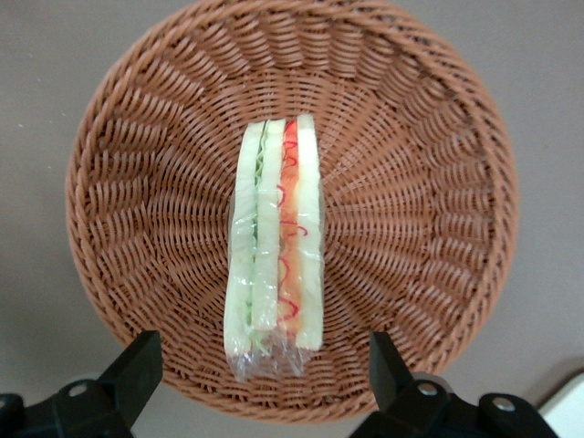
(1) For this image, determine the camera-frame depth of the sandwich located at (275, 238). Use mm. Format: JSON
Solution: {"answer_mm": 182}
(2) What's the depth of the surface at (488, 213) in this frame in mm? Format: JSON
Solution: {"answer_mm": 225}
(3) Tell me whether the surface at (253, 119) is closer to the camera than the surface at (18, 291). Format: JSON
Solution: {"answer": true}
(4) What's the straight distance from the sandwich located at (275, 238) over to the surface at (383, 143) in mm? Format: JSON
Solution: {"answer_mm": 122}
